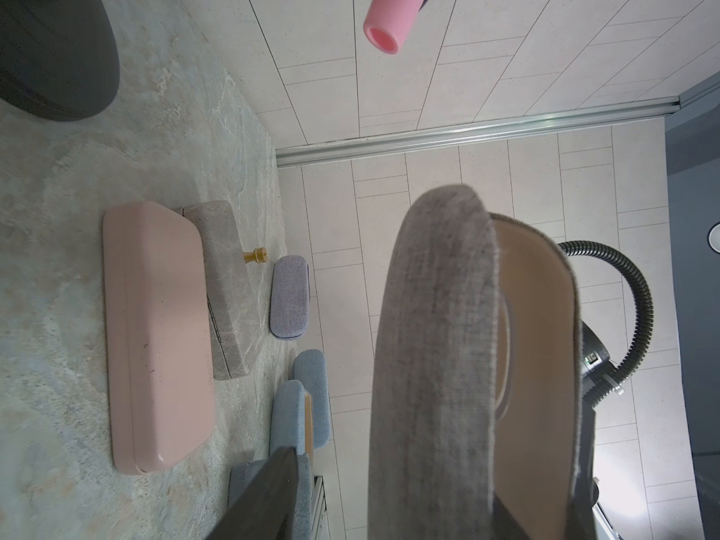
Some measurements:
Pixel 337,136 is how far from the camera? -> 66.5 cm.
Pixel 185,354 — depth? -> 20.7 cm.
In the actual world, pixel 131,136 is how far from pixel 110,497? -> 21.9 cm.
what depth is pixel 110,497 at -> 16.7 cm.
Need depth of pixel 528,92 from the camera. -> 57.7 cm.
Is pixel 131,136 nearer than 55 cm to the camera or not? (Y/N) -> Y.
